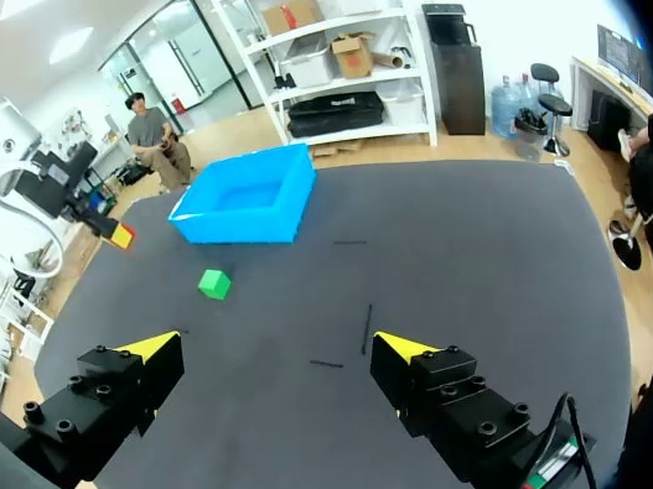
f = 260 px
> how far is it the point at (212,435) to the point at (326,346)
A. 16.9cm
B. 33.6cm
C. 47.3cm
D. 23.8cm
A.
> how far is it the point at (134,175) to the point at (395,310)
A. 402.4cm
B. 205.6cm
A.
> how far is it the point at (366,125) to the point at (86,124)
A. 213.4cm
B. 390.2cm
B.
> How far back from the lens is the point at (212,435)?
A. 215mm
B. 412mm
A.
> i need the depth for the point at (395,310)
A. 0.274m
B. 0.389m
A.
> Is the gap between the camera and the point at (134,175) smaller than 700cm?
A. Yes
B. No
A.
